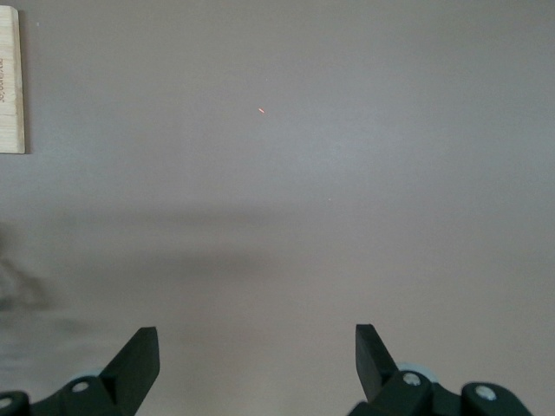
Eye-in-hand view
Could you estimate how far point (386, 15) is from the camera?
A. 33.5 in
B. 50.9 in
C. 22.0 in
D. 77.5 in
C.
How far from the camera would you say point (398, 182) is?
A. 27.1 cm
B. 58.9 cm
B.
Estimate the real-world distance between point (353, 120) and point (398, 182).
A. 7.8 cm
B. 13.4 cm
B.
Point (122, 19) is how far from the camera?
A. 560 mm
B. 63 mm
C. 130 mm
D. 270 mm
A.
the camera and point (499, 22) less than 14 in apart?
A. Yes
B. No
B.
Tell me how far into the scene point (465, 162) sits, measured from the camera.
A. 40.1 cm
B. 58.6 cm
B.
